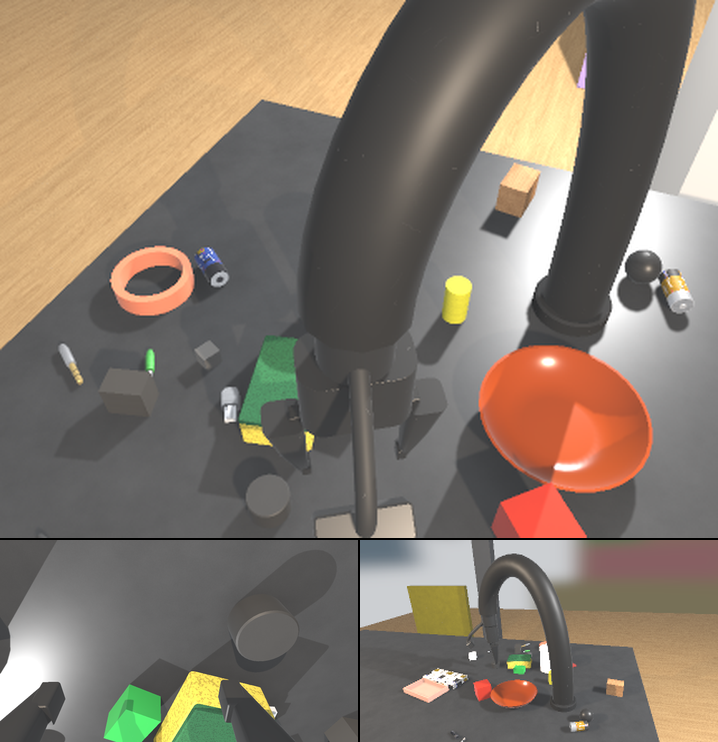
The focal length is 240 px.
In the photo, the sponge at (201, 712) is found to the right of the gripper.
Depth-wise, along the approach, the block at (133, 715) lies in front of the fingers by 5cm.
To reach the block at (133, 715), the hand has to go left.
Depth-wise, along the approach, the sponge at (201, 712) lies in front of the fingers by 3cm.
